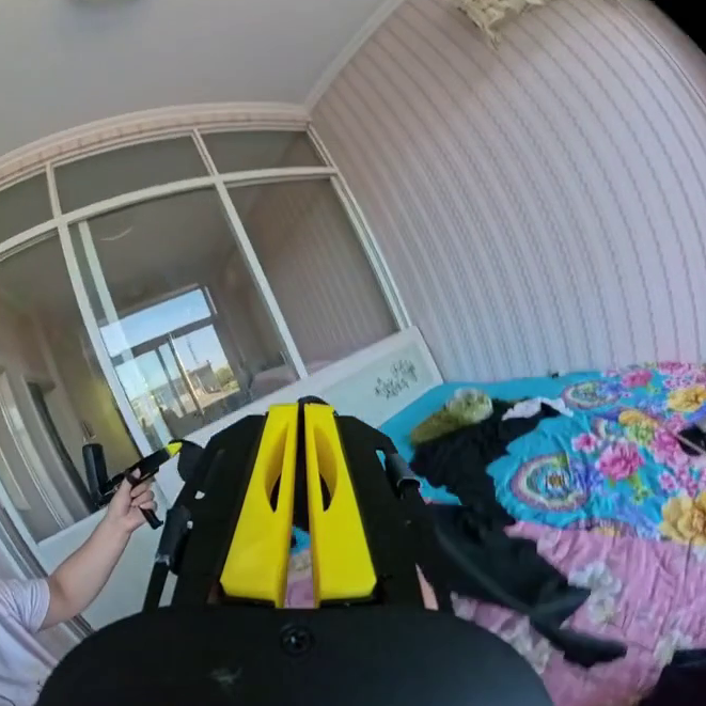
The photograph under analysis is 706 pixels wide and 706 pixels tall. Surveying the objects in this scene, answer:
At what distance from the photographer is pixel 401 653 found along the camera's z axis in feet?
0.115

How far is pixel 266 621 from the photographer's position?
3.8 cm

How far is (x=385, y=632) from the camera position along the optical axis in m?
0.038

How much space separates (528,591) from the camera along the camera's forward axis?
49.1cm
